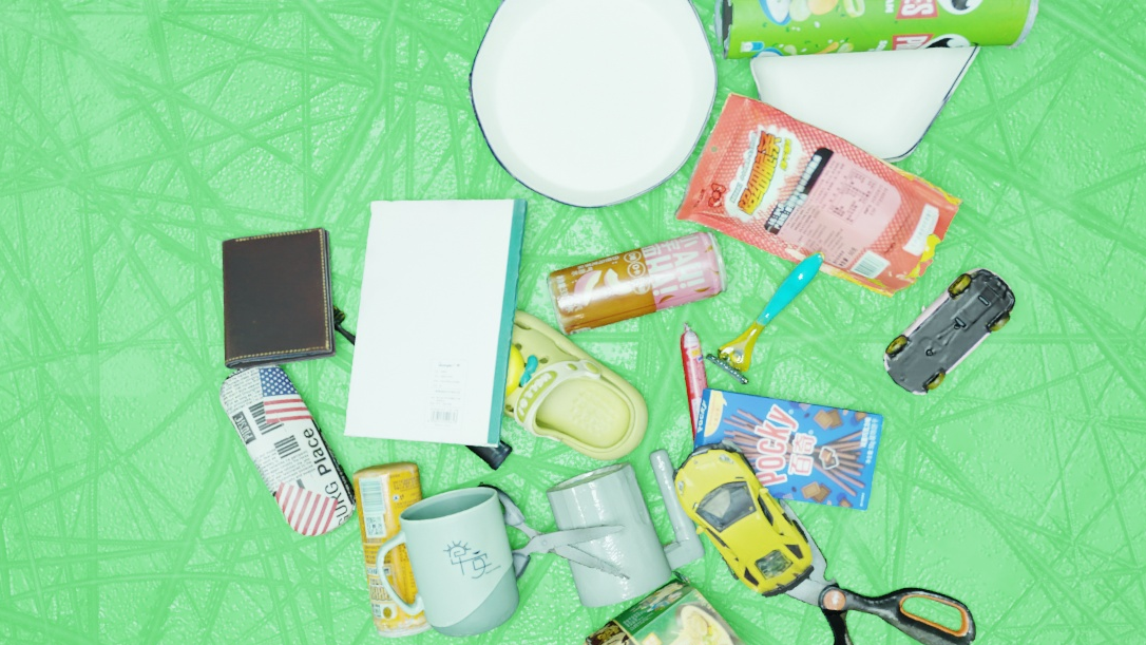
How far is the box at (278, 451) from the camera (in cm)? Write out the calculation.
Opposite edges: (244, 369), (333, 529)
Actual size ~ 15.9 cm
Apparent size = sqrt((333 - 244)**2 + (529 - 369)**2) = 183 px
Focal length ~ 970 px
Distance from the camera = focal length * actual size / apparent size = 970 * 15.9 / 183 = 84.3 cm
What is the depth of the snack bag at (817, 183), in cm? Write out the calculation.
Opposite edges: (701, 151), (939, 243)
Actual size ~ 21.2 cm
Apparent size = sqrt((939 - 701)**2 + (243 - 151)**2) = 255 px
Distance from the camera = focal length * actual size / apparent size = 970 * 21.2 / 255 = 80.6 cm
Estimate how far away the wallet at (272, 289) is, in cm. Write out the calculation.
Opposite edges: (278, 232), (278, 362)
Actual size ~ 11.4 cm
Apparent size = 362 - 232 = 130 px
Distance from the camera = focal length * actual size / apparent size = 970 * 11.4 / 130 = 85.1 cm
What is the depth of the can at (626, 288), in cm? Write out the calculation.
Opposite edges: (554, 305), (722, 259)
Actual size ~ 14.9 cm
Apparent size = sqrt((722 - 554)**2 + (305 - 259)**2) = 174 px
Distance from the camera = focal length * actual size / apparent size = 970 * 14.9 / 174 = 83.1 cm
